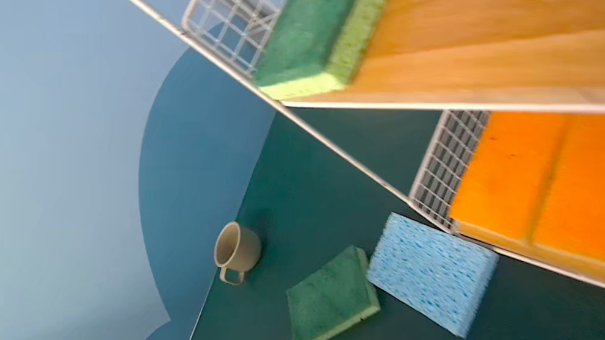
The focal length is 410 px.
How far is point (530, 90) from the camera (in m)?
0.129
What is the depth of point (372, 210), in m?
0.506
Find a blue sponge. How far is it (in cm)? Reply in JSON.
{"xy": [431, 279], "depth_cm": 39.3}
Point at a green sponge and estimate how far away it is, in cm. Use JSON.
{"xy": [332, 296], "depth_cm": 47.3}
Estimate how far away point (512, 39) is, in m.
0.141
